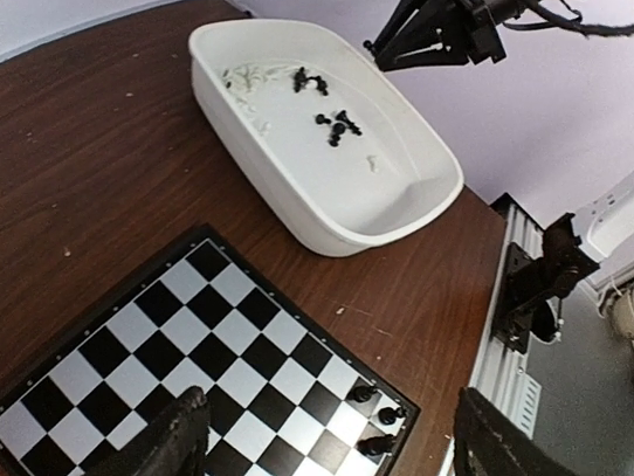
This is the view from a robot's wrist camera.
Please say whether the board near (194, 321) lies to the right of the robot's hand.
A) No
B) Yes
A
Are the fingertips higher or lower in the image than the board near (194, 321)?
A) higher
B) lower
B
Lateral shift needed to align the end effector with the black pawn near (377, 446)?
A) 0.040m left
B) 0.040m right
B
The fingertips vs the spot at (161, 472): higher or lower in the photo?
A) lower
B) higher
B
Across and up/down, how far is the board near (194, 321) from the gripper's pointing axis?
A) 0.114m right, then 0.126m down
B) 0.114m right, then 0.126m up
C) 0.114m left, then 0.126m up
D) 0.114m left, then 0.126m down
D
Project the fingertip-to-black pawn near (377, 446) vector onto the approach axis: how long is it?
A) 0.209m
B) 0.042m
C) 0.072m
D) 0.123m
D
